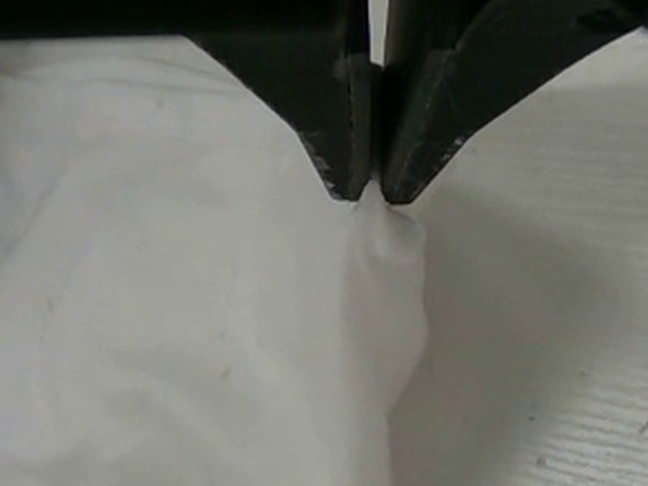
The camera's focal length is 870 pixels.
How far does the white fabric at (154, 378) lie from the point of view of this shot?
29.5 centimeters
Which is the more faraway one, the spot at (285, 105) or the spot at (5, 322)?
The spot at (5, 322)
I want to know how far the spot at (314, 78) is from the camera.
9.1 centimeters
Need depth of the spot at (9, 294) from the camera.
36.3 centimeters
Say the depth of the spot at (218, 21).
3.4 centimeters
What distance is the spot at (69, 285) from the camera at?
33.0 centimeters
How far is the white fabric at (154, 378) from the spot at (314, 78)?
22.1 centimeters
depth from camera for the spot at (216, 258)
27.9 centimeters
